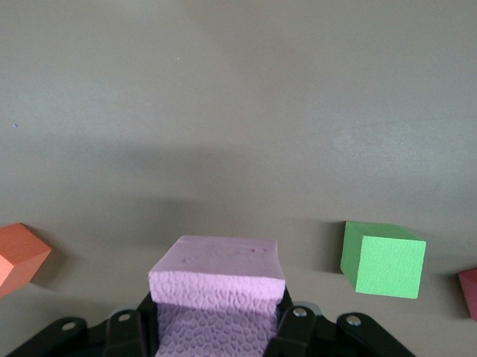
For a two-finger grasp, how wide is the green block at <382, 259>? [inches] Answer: The real-world width of the green block at <382, 259> is close to 3.3 inches.
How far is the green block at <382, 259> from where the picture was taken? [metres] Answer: The green block at <382, 259> sits 0.286 metres from the camera.
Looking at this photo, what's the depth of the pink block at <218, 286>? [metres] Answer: In this image, the depth of the pink block at <218, 286> is roughly 0.121 metres.
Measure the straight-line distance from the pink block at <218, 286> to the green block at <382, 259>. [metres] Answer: The segment joining the pink block at <218, 286> and the green block at <382, 259> has a length of 0.226 metres.
